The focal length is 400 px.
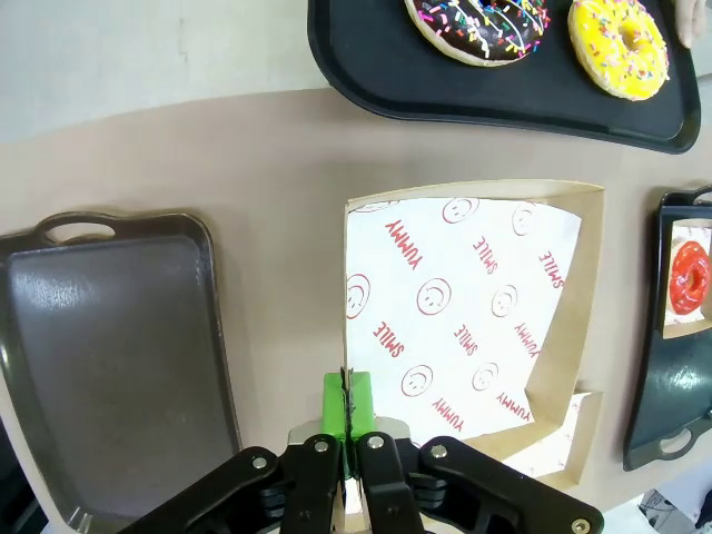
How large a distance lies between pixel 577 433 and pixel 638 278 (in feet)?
0.681

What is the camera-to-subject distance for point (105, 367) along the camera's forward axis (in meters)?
0.354

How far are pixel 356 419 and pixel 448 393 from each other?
0.074 m

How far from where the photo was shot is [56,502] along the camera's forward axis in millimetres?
353

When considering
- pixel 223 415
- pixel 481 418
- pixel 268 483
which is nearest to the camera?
pixel 268 483

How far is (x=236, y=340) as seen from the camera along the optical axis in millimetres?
367

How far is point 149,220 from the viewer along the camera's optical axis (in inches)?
12.59

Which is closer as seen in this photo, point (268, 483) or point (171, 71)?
point (268, 483)

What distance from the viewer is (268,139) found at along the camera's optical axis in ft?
1.123

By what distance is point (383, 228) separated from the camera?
14.4 centimetres

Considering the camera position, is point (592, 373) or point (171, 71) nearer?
point (171, 71)

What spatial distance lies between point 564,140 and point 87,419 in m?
0.605

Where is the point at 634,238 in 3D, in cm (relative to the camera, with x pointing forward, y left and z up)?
(39.8, -33.2, 4.0)

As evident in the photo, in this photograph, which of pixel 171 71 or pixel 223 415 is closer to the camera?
pixel 171 71

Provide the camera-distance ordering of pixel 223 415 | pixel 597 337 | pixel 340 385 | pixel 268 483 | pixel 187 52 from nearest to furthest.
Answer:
pixel 268 483, pixel 340 385, pixel 187 52, pixel 223 415, pixel 597 337

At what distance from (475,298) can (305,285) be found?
8.87 inches

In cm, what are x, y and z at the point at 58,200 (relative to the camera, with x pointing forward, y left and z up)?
(32.6, 30.1, 7.2)

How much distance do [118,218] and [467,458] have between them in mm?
338

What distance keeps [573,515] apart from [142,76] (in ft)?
1.410

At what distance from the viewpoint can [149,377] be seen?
0.360m

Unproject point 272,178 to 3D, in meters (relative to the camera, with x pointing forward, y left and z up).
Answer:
(0.348, 0.074, 0.083)

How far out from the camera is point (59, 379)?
1.150 feet

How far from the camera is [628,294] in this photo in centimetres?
40.8
